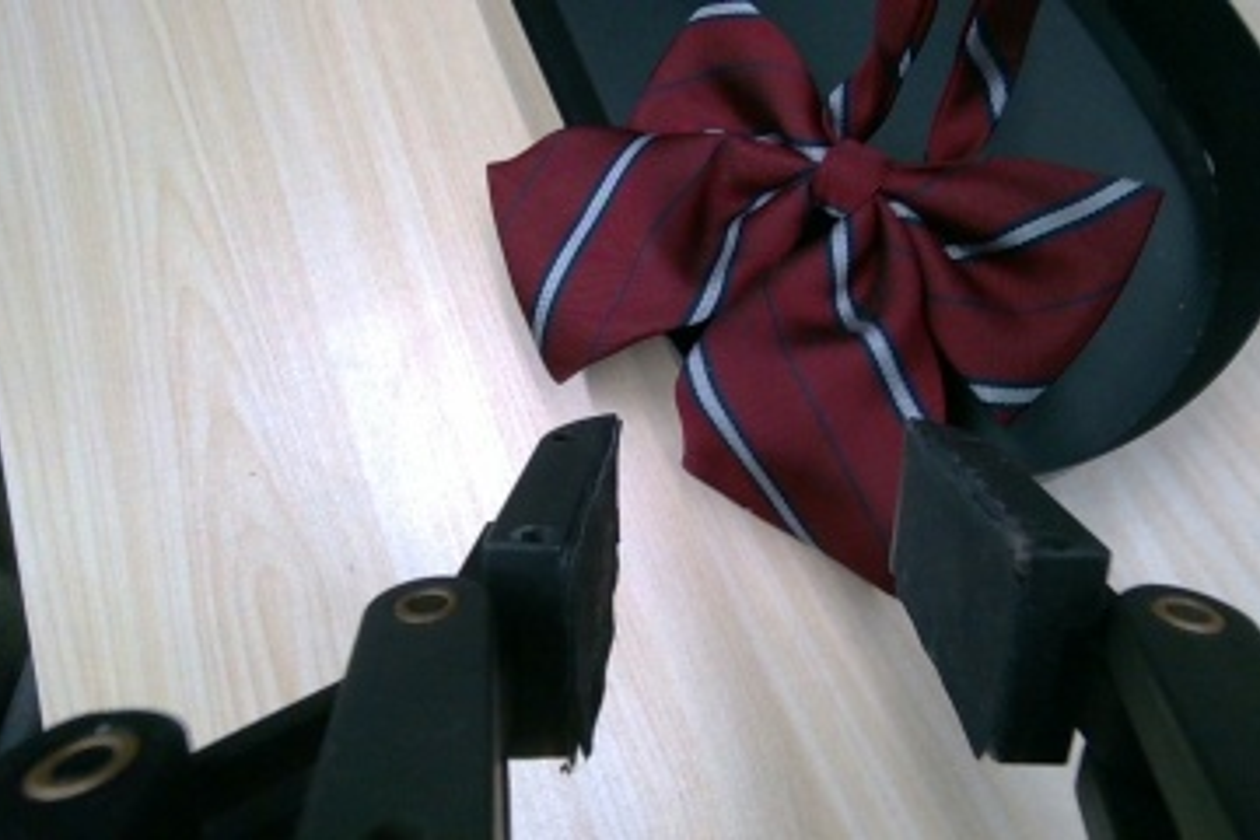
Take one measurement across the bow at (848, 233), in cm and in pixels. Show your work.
Actual size ≈ 12.8 cm
Endpoints: (654, 75), (1042, 391)
Size in pixels = √((1042 - 654)² + (391 - 75)²) = 500 px
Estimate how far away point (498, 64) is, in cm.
24.2
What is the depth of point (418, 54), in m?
0.247
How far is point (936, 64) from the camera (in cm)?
21.8
